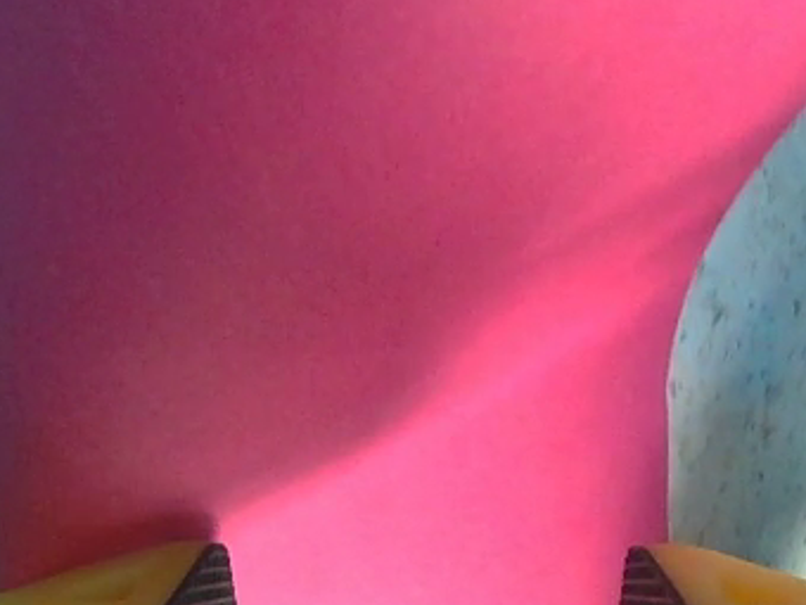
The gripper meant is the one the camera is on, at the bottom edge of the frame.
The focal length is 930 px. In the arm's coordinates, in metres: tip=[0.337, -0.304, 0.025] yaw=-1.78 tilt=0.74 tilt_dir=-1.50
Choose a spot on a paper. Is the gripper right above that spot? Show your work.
Paper: pixel (368, 134)
Spot straight below the gripper: (342, 524)
Error right in the image ≈ 0.002 m
Error up in the image ≈ 0.044 m
Image right, in the arm's axes = (cos(yaw), sin(yaw)) = (cos(-1.78), sin(-1.78)) = (-0.208, -0.978)
Image up, in the arm's axes = (-sin(yaw), cos(yaw)) = (0.978, -0.208)
Move = error right × image right + error up × image up = 0.002 × (-0.208, -0.978) + 0.044 × (0.978, -0.208) = (0.043, -0.011) m
Goal = tip + move = (0.337, -0.304) + (0.043, -0.011) = (0.380, -0.315) m
Length of the move = √(0.043² + (-0.011)²) = 0.044 m
Lined up (within 0.02 m)? 0.044 ≥ 0.02, so no
